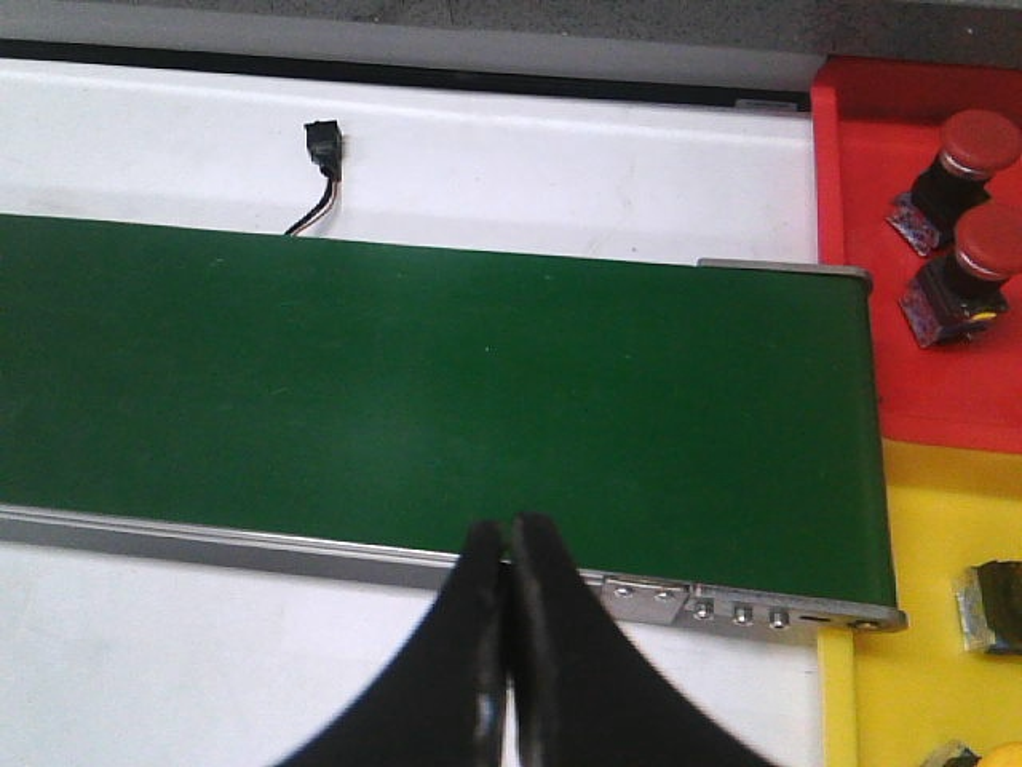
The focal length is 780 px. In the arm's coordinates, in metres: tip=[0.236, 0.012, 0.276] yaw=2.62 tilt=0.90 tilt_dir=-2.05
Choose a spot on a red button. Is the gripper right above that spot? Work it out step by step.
Red button: pixel (981, 139)
Going straight down, the gripper lands at: (561, 733)
Gap right in the picture ≈ 0.217 m
Gap up in the picture ≈ 0.256 m
Picture right, in the arm's axes = (cos(yaw), sin(yaw)) = (cos(2.62), sin(2.62)) = (-0.867, 0.498)
Picture up, in the arm's axes = (-sin(yaw), cos(yaw)) = (-0.498, -0.867)
Move = gap right · picture right + gap up · picture up = 0.217 · (-0.867, 0.498) + 0.256 · (-0.498, -0.867) = (-0.316, -0.114) m
Goal = tip + move = (0.236, 0.012) + (-0.316, -0.114) = (-0.080, -0.102) m
Distance to move = √((-0.316)² + (-0.114)²) = 0.336 m
Lined up (within 0.02 m)? 0.336 ≥ 0.02, so no
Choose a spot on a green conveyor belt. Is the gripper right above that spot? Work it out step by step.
Green conveyor belt: pixel (360, 392)
Going straight down, the gripper lands at: (561, 733)
Gap right in the picture ≈ -0.083 m
Gap up in the picture ≈ 0.138 m
Picture right, in the arm's axes = (cos(yaw), sin(yaw)) = (cos(2.62), sin(2.62)) = (-0.867, 0.498)
Picture up, in the arm's axes = (-sin(yaw), cos(yaw)) = (-0.498, -0.867)
Move = gap right · picture right + gap up · picture up = -0.083 · (-0.867, 0.498) + 0.138 · (-0.498, -0.867) = (0.003, -0.161) m
Goal = tip + move = (0.236, 0.012) + (0.003, -0.161) = (0.239, -0.149) m
Distance to move = √(0.003² + (-0.161)²) = 0.161 m
Lined up (within 0.02 m)? 0.161 ≥ 0.02, so no
